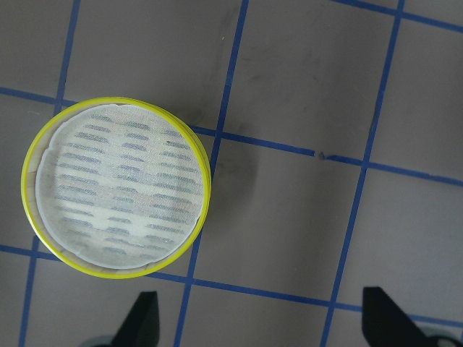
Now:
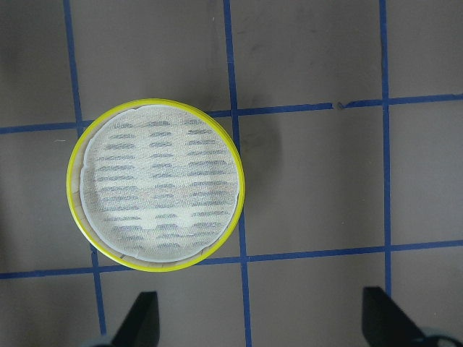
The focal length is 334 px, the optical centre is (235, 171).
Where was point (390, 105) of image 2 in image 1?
[368, 168]
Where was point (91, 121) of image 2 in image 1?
[72, 102]
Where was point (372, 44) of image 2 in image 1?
[366, 106]
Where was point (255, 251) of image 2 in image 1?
[202, 276]
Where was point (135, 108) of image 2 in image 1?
[119, 104]
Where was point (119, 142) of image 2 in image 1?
[92, 133]
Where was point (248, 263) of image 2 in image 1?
[192, 286]
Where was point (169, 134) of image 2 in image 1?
[146, 139]
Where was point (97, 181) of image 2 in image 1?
[58, 165]
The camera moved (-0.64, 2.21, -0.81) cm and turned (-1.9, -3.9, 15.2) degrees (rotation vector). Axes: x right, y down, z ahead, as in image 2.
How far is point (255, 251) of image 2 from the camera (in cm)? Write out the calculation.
Same point in image 1: (202, 276)
Lens distortion: small
With the camera's turn undone = (202, 276) rotated by (1.9, 3.9, -15.2) degrees = (252, 266)
Parallax in y = 266 − 251 = 15 px
Pixels from centre = 266 − 171 = 95 px
Depth = (focal length × move down − pixels from centre × move ahead) ÷ parallax = (334 × 2.21 − 95 × (-0.81)) ÷ 15 = (738.14 − (-76.95)) ÷ 15 = 815.09 ÷ 15 = 54.3 cm
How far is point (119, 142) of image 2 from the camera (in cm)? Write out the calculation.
Same point in image 1: (92, 133)
Lens distortion: small
With the camera's turn undone = (92, 133) rotated by (1.9, 3.9, -15.2) degrees = (111, 158)
Parallax in y = 158 − 142 = 16 px
Pixels from centre = 158 − 171 = -13 px
Depth = (focal length × move down − pixels from centre × move ahead) ÷ parallax = (334 × 2.21 − (-13) × (-0.81)) ÷ 16 = (738.14 − 10.53) ÷ 16 = 727.61 ÷ 16 = 45.5 cm
